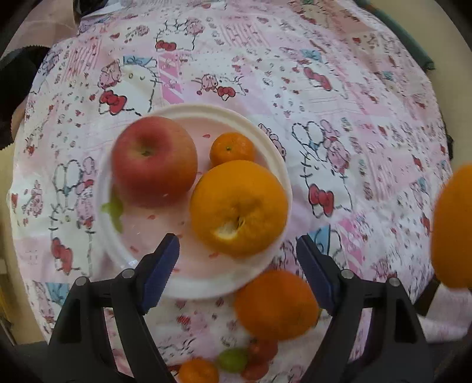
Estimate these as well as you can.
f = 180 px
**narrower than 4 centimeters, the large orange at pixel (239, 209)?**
No.

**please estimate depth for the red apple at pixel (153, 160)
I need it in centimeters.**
12.1 centimeters.

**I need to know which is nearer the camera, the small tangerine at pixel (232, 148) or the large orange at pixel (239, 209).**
The large orange.

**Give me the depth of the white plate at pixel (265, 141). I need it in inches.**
7.6 inches.

